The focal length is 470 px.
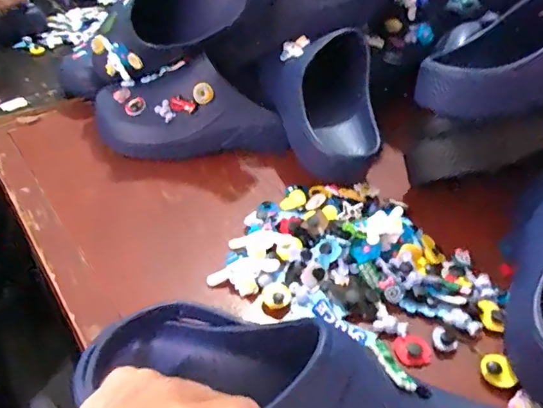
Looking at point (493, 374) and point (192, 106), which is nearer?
point (493, 374)

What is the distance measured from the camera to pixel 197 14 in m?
0.525

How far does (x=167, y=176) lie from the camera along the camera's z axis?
0.544 m

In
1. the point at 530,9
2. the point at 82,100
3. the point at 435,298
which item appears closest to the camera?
the point at 435,298

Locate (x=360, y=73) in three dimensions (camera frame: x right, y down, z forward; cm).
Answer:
(9.9, -14.5, 53.0)

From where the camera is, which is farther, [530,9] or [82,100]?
[82,100]

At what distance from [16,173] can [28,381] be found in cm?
29.5

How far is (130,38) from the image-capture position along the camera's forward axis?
0.571 metres

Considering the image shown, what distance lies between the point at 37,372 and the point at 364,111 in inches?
22.04

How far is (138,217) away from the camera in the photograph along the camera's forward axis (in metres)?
0.505

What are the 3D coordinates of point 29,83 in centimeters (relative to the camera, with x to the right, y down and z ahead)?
(-40.1, -19.8, 75.5)

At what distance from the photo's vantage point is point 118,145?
22.56 inches

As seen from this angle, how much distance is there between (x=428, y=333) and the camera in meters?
0.376

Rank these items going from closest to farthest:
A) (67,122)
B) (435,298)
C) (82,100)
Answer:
(435,298)
(67,122)
(82,100)

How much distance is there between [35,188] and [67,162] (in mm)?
66

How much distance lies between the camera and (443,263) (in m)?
0.432

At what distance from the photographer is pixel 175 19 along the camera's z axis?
53.7 cm

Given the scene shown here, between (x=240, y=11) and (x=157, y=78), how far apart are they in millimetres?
138

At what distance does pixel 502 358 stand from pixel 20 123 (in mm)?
636

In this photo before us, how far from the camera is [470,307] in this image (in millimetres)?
387

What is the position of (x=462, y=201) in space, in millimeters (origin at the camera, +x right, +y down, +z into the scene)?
(193, -2, 491)

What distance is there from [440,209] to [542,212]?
0.326ft
